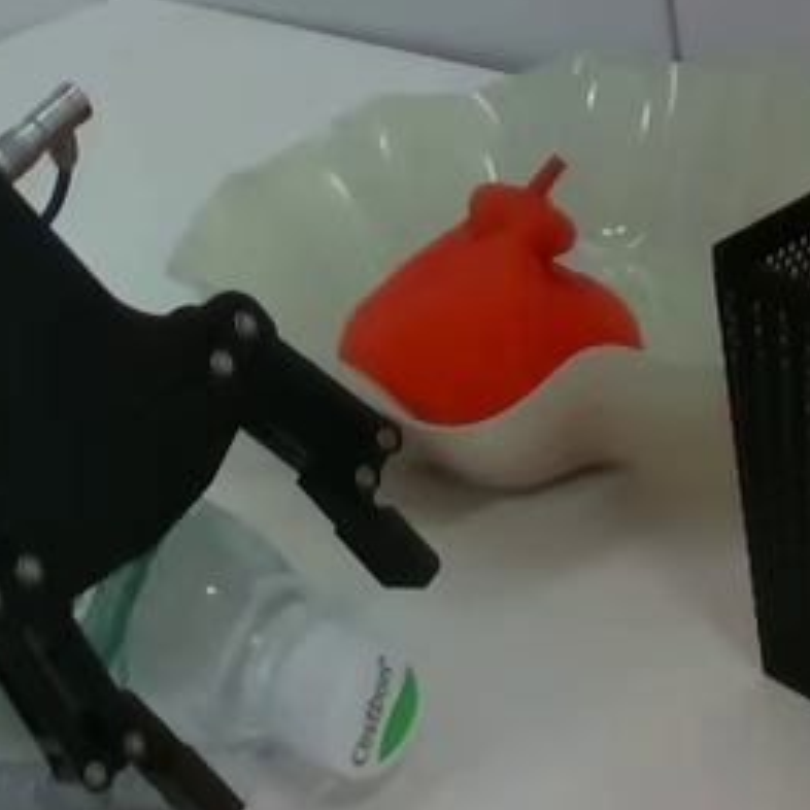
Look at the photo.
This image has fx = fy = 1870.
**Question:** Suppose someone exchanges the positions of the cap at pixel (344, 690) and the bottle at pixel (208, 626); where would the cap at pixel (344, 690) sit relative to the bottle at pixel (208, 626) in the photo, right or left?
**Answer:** left

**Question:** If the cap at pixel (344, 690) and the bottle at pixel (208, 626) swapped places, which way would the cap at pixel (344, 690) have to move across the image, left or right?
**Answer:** left

